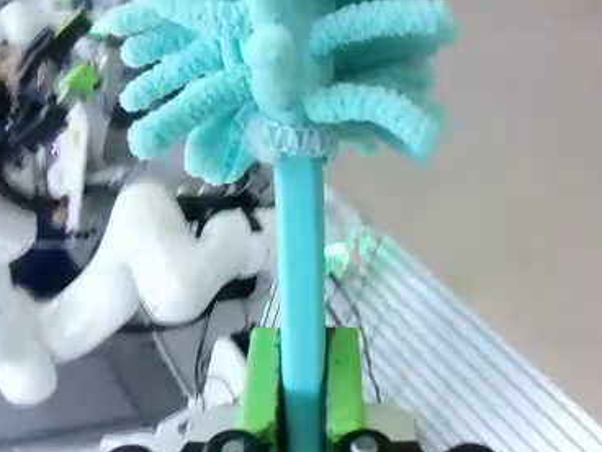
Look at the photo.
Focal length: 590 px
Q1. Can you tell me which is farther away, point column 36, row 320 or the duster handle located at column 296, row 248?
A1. Point column 36, row 320.

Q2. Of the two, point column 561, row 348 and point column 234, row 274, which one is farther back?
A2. Point column 234, row 274.

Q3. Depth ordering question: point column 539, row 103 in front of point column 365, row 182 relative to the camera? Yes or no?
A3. Yes.

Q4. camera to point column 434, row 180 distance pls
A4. 73.0 cm.

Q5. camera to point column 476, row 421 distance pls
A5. 86.7 cm.

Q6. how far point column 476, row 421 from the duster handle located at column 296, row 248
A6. 85.3 cm.

